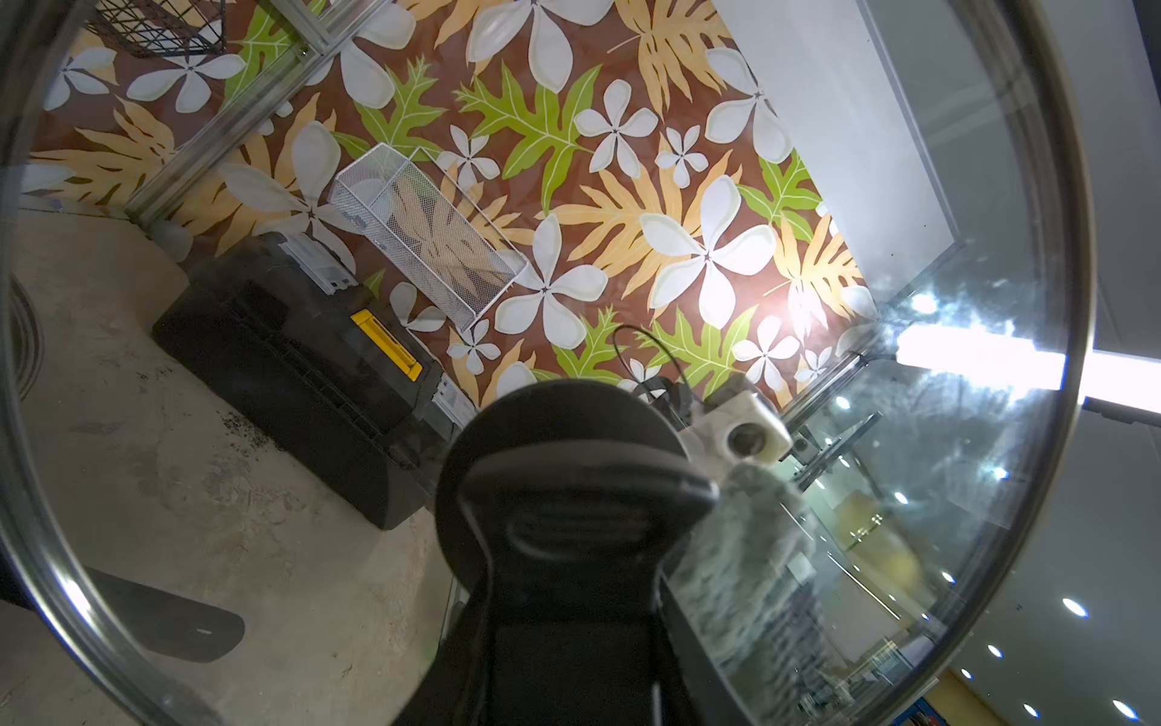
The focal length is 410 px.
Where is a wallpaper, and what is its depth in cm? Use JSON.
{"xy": [594, 114], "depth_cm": 71.9}
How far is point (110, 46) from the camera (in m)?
0.45
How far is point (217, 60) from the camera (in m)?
0.56
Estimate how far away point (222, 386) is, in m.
0.53
